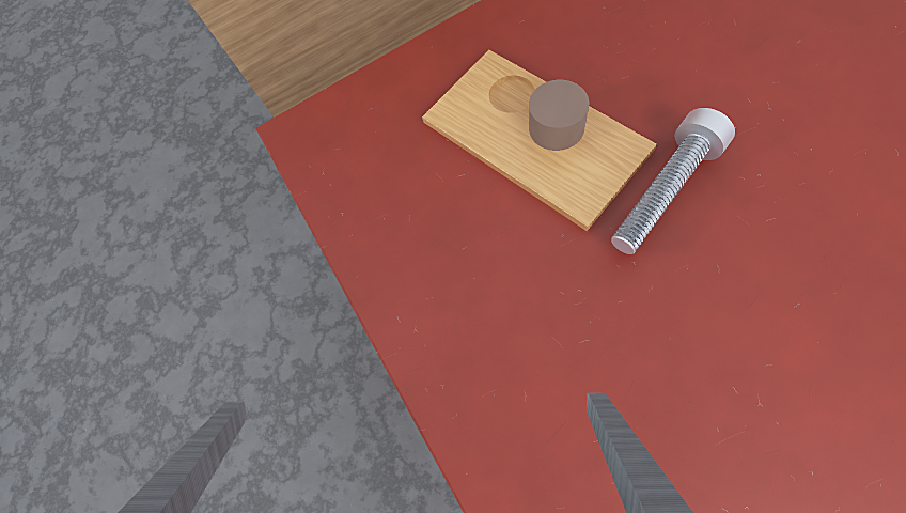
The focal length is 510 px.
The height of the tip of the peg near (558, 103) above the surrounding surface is 0.031 meters.
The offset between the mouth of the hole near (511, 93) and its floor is 0.005 meters.
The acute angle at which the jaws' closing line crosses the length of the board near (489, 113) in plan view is 43°.
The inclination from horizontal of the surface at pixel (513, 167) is 0°.
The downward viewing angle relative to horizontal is 66°.
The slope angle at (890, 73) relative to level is 0°.
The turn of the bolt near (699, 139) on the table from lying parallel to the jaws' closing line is 50°.
